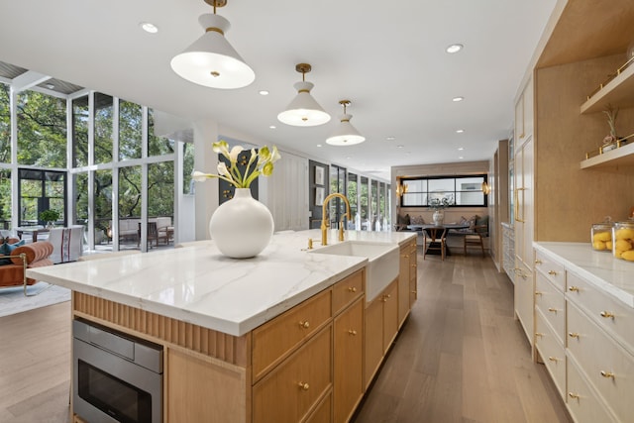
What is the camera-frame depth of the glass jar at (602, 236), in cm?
189.8
